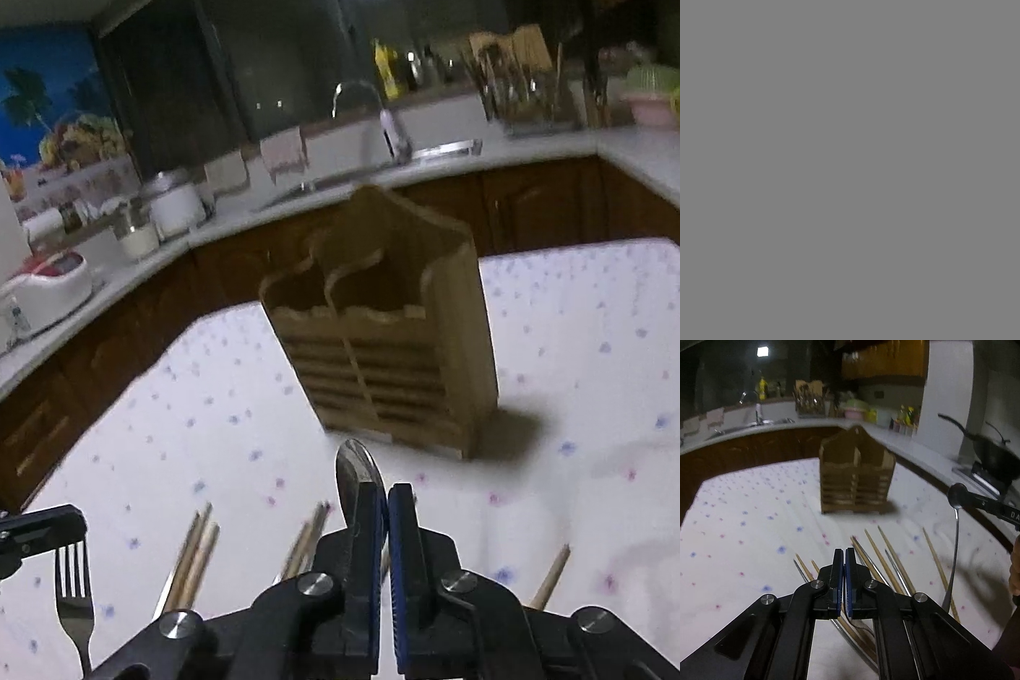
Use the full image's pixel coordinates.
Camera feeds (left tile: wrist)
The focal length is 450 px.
distance from camera to the slatted wooden utensil holder located at [390, 347]:
276 mm
the point at [82, 293] camera distance:
1236 mm
distance from camera to the point at [265, 20]:
1722 mm
distance the slatted wooden utensil holder located at [390, 347] to the point at [369, 538]:
191 mm
the point at [110, 238] observed depth:
1821 mm
